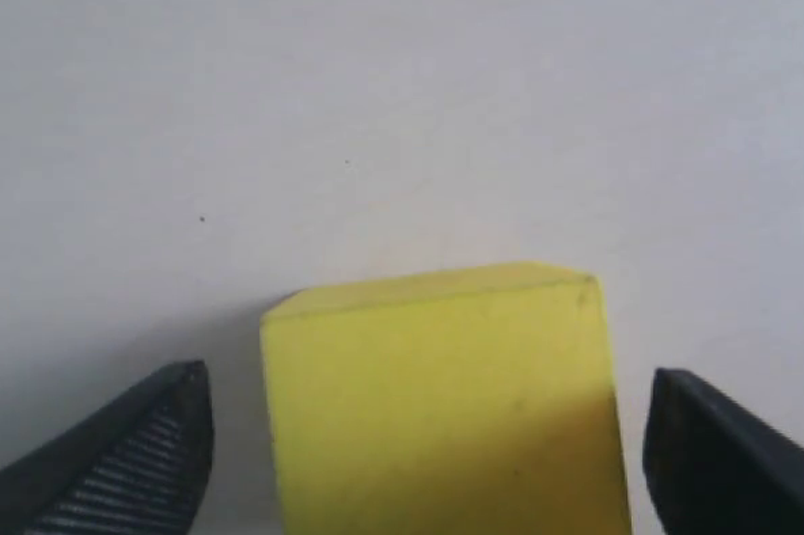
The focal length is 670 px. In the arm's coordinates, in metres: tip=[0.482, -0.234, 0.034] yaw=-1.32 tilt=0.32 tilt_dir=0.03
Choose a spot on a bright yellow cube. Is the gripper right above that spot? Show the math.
Bright yellow cube: pixel (447, 436)
Going straight down, the gripper lands at: (439, 414)
Offset right in the picture ≈ 0.001 m
Offset up in the picture ≈ -0.001 m
Picture right, in the arm's axes = (cos(yaw), sin(yaw)) = (cos(-1.32), sin(-1.32)) = (0.248, -0.969)
Picture up, in the arm's axes = (-sin(yaw), cos(yaw)) = (0.969, 0.248)
Move = offset right × picture right + offset up × picture up = 0.001 × (0.248, -0.969) + (-0.001) × (0.969, 0.248) = (-0.001, -0.001) m
Target = tip + move = (0.482, -0.234) + (-0.001, -0.001) = (0.481, -0.235) m
Length of the move = √((-0.001)² + (-0.001)²) = 0.001 m
Lined up (within 0.02 m)? 0.001 < 0.02, so yes
